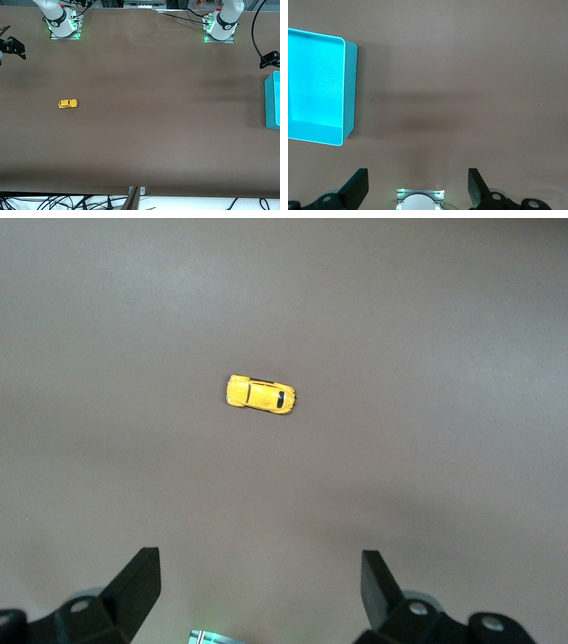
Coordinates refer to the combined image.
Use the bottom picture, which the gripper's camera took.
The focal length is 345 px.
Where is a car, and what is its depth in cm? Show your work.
Position in the image: (260, 395)
Edge pixels: (226, 389), (295, 401)
Size in the image = √((295 - 226)² + (401 - 389)²) = 70 px
Physical size ≈ 10.8 cm
Distance from the camera = focal length × physical size / size in the image = 345 × 10.8 / 70 = 53.2 cm
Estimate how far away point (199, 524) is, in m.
0.596
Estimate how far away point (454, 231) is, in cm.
49.9
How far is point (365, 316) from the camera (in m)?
0.525
